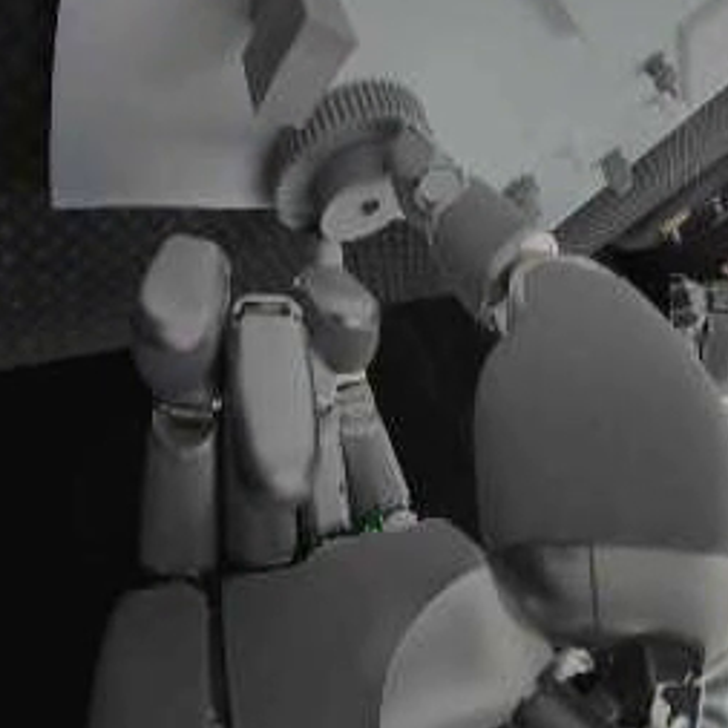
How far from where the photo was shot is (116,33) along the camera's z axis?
6.5 centimetres

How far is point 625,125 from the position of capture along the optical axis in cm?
20.2

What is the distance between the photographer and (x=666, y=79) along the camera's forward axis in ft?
0.450

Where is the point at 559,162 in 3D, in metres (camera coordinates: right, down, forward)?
(0.129, -0.106, 0.220)

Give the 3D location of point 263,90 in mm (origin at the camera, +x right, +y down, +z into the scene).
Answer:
(-21, -42, 67)

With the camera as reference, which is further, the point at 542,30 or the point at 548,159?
the point at 548,159

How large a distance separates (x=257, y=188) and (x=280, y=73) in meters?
0.078

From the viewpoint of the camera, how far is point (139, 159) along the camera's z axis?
0.100 metres

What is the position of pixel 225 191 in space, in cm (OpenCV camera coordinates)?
(-5.1, -4.8, 13.1)

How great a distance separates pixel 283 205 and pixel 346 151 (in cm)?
2.8

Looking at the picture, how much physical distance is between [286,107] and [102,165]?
0.066 metres

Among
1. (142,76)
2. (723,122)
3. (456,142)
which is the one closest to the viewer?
(142,76)

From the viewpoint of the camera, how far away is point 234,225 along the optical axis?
0.151 metres

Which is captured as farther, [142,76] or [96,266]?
[96,266]

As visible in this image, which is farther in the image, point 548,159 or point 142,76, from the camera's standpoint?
point 548,159

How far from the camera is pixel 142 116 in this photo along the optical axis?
0.289ft

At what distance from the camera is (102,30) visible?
0.063 metres

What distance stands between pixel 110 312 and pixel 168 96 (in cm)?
10.9

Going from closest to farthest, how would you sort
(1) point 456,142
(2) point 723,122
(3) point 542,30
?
1. (3) point 542,30
2. (1) point 456,142
3. (2) point 723,122

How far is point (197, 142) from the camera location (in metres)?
0.105

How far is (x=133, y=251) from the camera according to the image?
0.136 metres

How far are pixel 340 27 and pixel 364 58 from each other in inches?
1.74
